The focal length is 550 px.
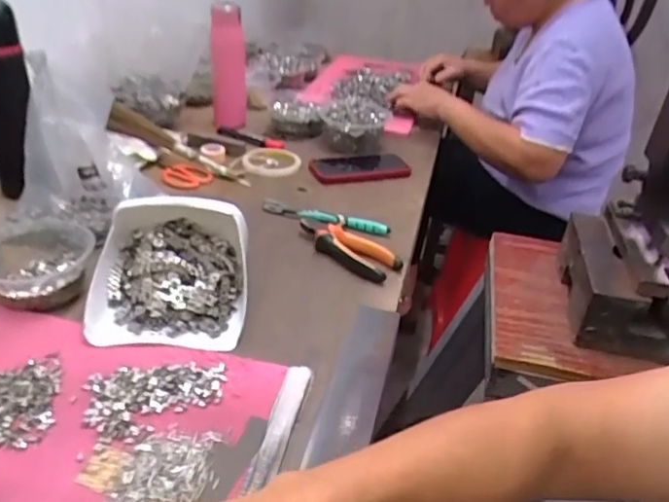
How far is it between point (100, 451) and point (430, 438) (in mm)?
253

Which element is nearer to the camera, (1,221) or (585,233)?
(1,221)

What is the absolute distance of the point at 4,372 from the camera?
1.600ft

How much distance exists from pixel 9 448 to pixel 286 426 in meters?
0.211

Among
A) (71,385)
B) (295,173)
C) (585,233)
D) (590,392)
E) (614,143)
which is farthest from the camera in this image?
(614,143)

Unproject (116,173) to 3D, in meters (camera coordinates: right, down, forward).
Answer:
(-0.283, -0.100, 0.726)

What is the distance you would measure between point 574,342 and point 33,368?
566 mm

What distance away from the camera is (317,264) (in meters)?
0.688

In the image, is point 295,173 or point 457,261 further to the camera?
point 457,261

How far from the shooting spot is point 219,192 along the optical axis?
0.861m

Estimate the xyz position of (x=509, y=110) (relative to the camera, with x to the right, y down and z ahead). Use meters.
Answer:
(0.355, -0.286, 1.108)

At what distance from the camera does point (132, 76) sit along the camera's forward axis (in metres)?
0.965

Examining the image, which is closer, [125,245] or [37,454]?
[37,454]

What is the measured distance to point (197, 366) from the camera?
0.509 meters

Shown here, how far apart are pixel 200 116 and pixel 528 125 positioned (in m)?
0.644

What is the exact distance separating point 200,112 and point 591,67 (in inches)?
29.78

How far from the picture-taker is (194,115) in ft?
3.561

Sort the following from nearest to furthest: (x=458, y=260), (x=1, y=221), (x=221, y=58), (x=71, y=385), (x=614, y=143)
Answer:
(x=71, y=385), (x=1, y=221), (x=221, y=58), (x=614, y=143), (x=458, y=260)

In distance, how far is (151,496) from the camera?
403 mm

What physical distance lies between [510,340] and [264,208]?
0.383 metres

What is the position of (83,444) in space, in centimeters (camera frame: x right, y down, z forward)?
(-19.6, 15.1, 43.7)

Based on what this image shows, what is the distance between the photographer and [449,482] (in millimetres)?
349

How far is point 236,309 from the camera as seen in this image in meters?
0.588
